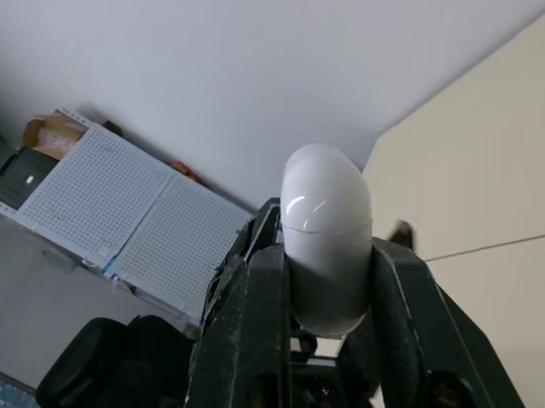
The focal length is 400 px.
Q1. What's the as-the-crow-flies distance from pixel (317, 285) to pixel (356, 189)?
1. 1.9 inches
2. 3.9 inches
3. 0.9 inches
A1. 3. 0.9 inches

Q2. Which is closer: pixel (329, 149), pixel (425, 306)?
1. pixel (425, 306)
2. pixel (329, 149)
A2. 1. pixel (425, 306)

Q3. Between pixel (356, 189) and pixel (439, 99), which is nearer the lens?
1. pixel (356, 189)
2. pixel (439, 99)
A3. 1. pixel (356, 189)

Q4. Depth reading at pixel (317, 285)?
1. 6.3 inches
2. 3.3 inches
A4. 2. 3.3 inches

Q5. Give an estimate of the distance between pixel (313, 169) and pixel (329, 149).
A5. 0.4 inches

